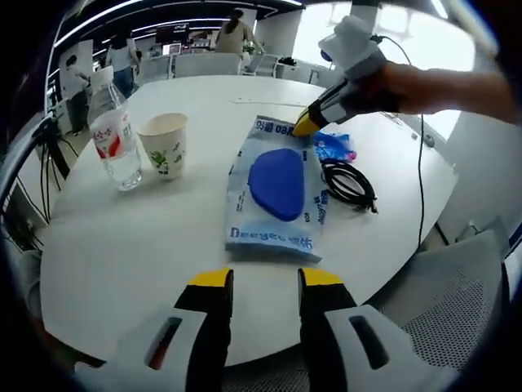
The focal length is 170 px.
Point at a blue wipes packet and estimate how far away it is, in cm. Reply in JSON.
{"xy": [253, 229], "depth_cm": 18.6}
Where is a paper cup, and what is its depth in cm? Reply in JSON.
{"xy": [161, 136], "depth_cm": 16.7}
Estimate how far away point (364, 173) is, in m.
0.330
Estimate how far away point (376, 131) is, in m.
0.614
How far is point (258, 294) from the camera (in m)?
0.148
